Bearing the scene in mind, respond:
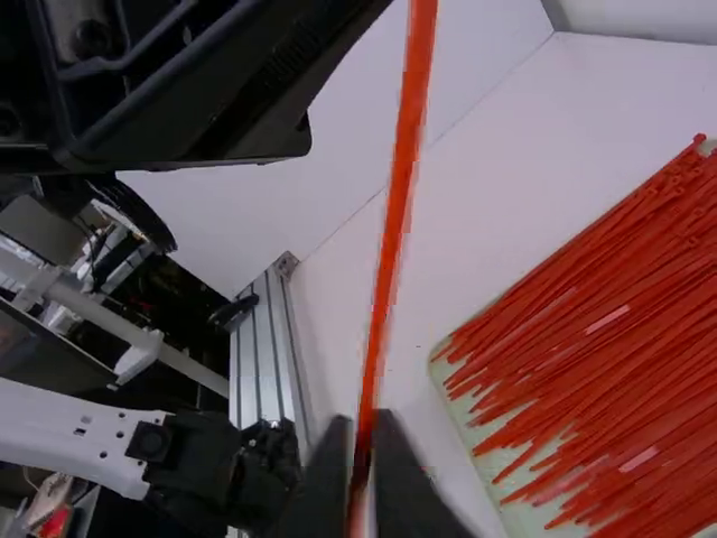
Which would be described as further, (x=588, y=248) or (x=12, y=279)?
(x=12, y=279)

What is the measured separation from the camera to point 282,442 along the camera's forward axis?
0.512 metres

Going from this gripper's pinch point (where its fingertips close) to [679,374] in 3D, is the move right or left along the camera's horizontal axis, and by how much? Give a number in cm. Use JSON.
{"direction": "right", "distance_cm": 24.2}

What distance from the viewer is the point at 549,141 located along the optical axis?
0.602 meters

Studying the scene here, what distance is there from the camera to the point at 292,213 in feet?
2.686

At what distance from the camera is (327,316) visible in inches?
27.48

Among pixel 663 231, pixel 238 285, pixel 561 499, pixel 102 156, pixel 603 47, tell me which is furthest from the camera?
pixel 238 285

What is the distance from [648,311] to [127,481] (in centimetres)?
45.2

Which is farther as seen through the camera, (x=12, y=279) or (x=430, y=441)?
(x=12, y=279)

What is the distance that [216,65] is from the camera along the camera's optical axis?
7.4cm

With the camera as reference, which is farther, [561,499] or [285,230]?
[285,230]

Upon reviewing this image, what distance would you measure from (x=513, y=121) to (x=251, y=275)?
1.784ft

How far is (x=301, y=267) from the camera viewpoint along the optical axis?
2.819 feet

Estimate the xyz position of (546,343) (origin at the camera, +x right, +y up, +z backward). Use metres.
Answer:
(0.178, -0.066, -0.420)

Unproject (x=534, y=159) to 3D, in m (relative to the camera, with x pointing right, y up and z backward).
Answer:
(0.239, 0.157, -0.599)

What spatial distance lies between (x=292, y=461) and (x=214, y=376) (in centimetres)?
83.6

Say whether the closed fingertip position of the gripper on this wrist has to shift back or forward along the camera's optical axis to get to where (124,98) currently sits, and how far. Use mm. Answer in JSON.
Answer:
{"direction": "back", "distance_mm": 18}

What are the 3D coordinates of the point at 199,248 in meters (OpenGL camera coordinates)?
(-0.295, 0.048, -0.809)

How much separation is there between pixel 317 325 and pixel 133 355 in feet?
2.147

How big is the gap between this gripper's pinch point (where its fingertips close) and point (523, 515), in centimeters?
32.3

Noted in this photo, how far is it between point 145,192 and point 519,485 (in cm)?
69.5

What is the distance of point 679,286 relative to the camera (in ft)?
1.204

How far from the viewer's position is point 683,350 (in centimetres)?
33.9

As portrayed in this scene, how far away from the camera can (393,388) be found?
20.52 inches

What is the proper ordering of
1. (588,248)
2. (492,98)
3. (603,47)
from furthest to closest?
(492,98) > (603,47) > (588,248)

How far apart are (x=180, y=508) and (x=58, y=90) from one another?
37.4 centimetres

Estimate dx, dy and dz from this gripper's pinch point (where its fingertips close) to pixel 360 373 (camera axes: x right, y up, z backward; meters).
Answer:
(0.000, -0.094, -0.476)
